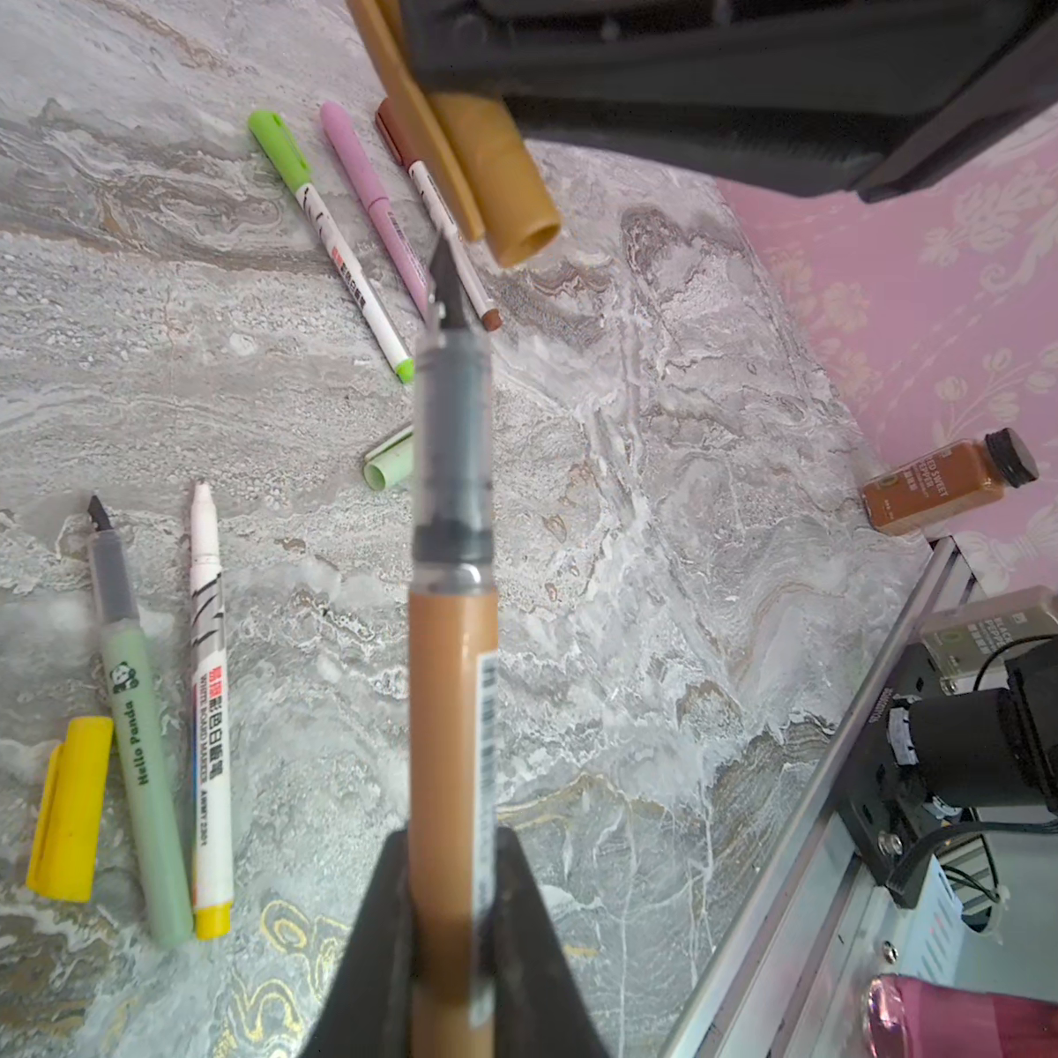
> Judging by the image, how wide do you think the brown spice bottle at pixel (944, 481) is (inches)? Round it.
2 inches
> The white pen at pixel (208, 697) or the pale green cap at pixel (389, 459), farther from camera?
the pale green cap
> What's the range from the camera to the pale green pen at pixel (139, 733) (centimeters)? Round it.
17 centimeters
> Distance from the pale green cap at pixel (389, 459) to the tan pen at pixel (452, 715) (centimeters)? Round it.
19 centimeters
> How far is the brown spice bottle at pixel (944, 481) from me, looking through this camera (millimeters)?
474 millimeters
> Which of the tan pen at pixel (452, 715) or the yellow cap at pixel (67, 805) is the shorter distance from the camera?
the tan pen
